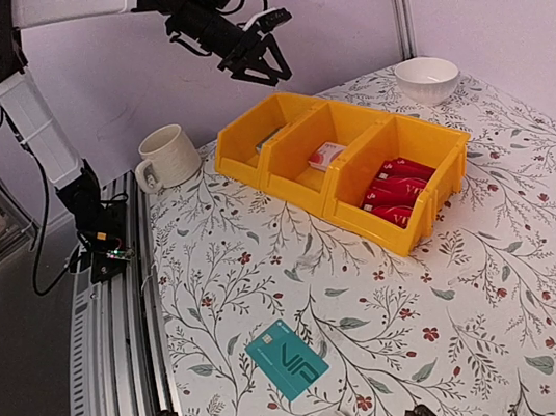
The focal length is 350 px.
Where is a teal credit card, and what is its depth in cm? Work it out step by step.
Location: (280, 353)
Edge pixels: (267, 376), (305, 342)
Size in pixels = sqrt((305 - 267)^2 + (376 - 342)^2) = 51 px
Actual size ≈ 5.4 cm
Distance = focal length * actual size / size in pixels = 350 * 5.4 / 51 = 37.1 cm
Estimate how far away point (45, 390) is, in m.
0.418
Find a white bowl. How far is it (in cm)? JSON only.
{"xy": [432, 85], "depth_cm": 51.4}
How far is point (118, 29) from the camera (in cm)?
54.0
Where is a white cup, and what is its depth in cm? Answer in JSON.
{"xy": [171, 160], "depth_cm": 59.8}
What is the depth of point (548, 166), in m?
0.413
